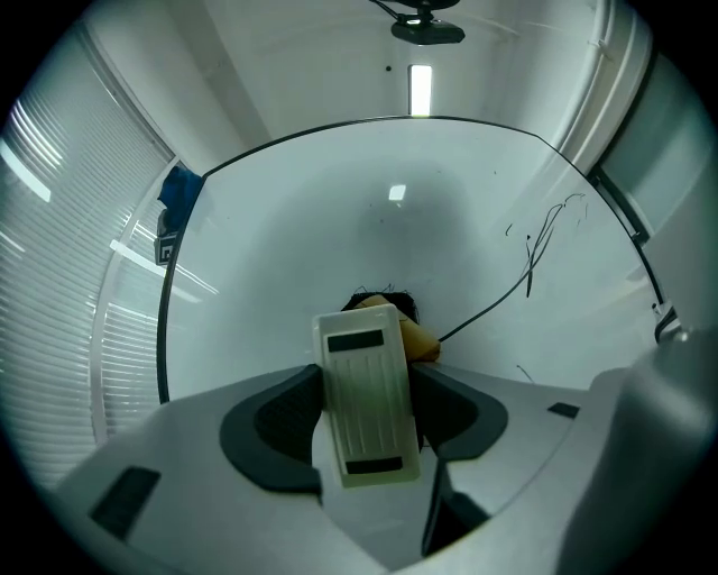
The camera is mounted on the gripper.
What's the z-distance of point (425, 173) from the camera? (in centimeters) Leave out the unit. 20.2
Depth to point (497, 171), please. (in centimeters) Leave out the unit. 21.1
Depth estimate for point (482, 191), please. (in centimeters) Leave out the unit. 18.6
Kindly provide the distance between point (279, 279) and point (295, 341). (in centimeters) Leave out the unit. 6.0
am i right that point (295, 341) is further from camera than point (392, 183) no
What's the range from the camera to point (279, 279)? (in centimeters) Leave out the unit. 14.6
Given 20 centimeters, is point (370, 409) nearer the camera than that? yes
